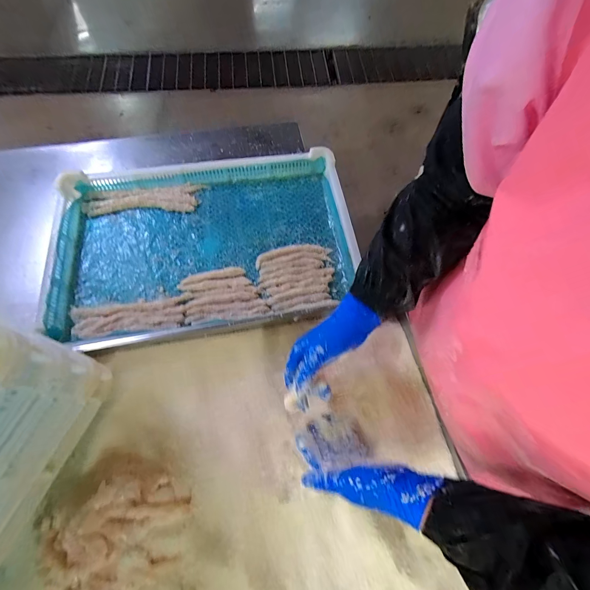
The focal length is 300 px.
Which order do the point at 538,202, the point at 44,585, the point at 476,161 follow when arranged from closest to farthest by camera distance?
the point at 538,202 → the point at 476,161 → the point at 44,585

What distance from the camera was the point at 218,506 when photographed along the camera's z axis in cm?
42.6

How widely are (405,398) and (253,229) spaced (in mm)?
436

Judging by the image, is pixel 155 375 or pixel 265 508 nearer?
pixel 265 508

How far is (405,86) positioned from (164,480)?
279.8 cm

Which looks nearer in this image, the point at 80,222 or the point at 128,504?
the point at 128,504

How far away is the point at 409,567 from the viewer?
1.318 ft

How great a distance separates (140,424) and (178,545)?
179 mm

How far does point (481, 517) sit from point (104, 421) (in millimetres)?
525

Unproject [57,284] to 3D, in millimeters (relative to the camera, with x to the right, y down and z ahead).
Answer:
(-453, -21, 574)

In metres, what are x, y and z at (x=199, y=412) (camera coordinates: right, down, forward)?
(-0.156, 0.191, 0.491)

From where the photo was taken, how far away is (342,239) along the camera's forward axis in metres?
0.642

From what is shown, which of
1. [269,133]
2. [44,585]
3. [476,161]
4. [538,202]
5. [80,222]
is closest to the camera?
[538,202]

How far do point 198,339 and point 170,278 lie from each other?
0.167 metres

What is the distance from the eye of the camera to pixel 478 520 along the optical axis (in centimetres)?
28.7

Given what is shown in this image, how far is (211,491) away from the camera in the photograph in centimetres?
43.5

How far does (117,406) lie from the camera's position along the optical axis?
1.620 ft

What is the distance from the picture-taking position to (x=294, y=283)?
58.8cm

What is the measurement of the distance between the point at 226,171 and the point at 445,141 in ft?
1.582

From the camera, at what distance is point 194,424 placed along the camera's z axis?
1.588 ft

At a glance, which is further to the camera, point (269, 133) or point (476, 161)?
point (269, 133)

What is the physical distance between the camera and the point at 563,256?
0.183 metres

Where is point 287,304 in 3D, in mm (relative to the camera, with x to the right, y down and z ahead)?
(-13, 18, 577)
